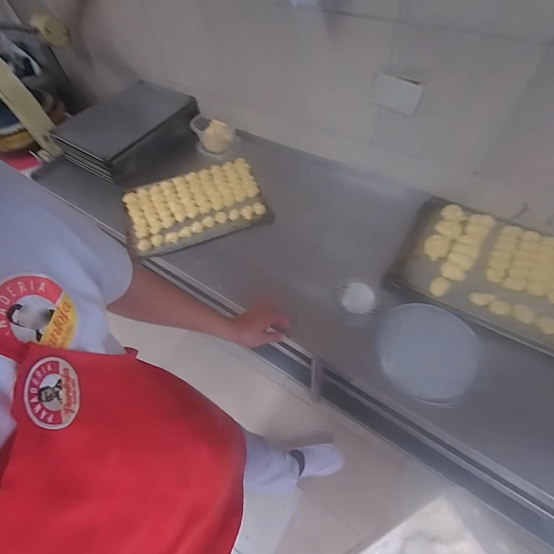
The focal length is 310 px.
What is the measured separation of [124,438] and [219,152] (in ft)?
3.550

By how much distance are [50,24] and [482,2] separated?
162.0cm

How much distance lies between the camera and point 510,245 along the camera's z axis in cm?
79.5

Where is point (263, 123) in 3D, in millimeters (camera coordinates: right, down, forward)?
(-50, -559, 1117)

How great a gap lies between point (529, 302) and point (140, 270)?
84.5 cm

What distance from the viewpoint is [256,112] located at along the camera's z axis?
1.082 m

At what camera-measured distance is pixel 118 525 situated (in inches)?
10.91

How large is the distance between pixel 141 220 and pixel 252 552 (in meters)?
1.258

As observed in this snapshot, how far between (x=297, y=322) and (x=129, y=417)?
20.92 inches

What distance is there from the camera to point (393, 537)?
51.8 cm

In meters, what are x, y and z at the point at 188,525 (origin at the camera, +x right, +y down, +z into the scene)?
(-0.124, 0.349, 0.430)

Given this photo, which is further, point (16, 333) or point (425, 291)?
point (425, 291)

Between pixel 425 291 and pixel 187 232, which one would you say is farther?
pixel 187 232

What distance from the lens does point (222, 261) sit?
2.825ft

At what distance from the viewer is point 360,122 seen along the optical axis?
0.989m

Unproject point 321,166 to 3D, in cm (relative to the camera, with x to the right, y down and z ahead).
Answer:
(16.3, -40.5, 112.4)

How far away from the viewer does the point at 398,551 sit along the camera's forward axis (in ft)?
1.669

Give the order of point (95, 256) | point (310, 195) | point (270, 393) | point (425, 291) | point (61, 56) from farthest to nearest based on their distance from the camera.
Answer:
point (61, 56), point (270, 393), point (310, 195), point (425, 291), point (95, 256)

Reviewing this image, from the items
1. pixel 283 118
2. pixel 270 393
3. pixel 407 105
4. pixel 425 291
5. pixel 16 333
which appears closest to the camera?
pixel 16 333

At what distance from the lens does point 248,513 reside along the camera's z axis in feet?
3.808

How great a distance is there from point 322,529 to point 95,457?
1.205 m

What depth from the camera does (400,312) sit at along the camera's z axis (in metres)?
0.730

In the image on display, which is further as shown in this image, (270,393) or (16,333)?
(270,393)
